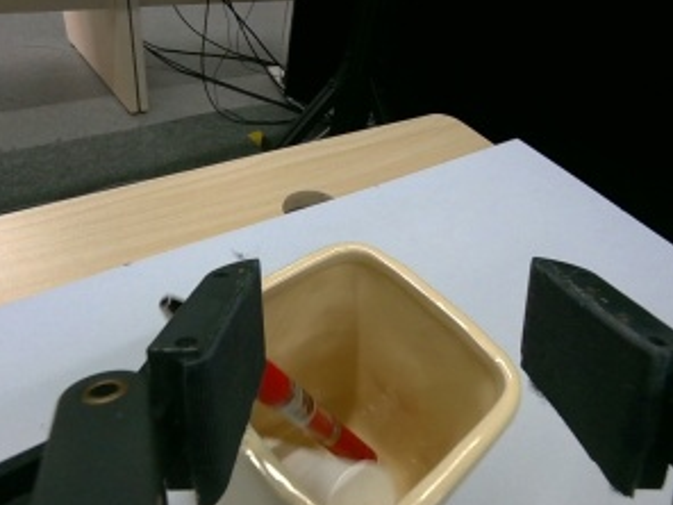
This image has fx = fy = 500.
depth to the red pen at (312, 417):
17 cm
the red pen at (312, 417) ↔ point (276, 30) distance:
204 cm
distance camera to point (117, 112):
160 cm
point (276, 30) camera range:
197 cm
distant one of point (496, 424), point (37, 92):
point (37, 92)
